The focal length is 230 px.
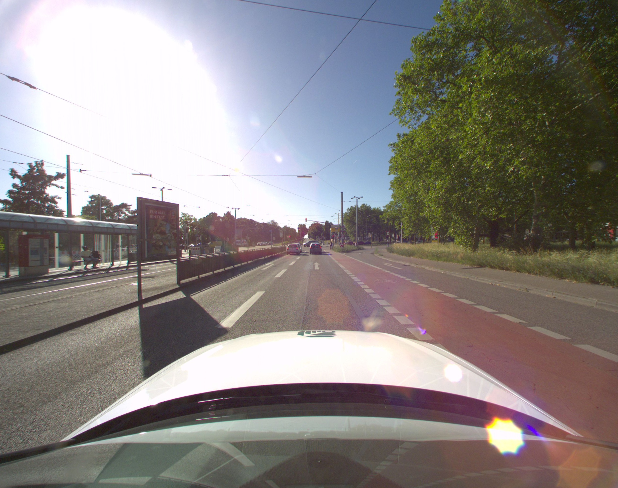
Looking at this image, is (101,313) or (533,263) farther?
(533,263)

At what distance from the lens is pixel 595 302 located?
18.2 feet

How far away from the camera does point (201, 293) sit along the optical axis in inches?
286

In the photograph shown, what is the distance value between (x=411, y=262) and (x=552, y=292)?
10233mm

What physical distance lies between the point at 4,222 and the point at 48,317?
9378 mm

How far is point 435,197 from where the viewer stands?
16762 mm

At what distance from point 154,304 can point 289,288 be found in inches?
151

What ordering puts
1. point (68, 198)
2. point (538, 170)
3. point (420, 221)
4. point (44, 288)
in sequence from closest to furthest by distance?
point (44, 288) → point (538, 170) → point (68, 198) → point (420, 221)

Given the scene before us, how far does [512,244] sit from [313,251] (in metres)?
21.0

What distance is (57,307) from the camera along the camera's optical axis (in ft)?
17.5

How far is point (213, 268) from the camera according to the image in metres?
11.3

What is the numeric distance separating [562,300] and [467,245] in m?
19.8

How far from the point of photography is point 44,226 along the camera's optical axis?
1127 cm

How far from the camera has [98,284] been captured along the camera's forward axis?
9152 millimetres

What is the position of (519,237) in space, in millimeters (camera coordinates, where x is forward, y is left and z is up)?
(13838, -12320, 297)

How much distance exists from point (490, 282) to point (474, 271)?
9.19ft

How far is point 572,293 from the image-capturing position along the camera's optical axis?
20.7 feet

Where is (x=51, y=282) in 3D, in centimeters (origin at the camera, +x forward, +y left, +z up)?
(962, 1091, -165)

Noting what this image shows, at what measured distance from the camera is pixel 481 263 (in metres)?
12.2

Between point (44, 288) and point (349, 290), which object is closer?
point (349, 290)

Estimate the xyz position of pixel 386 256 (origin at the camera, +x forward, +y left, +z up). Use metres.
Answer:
(24.81, -7.81, -1.46)

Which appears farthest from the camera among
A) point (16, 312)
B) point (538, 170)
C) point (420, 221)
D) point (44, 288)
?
point (420, 221)

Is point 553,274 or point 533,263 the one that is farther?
point 533,263
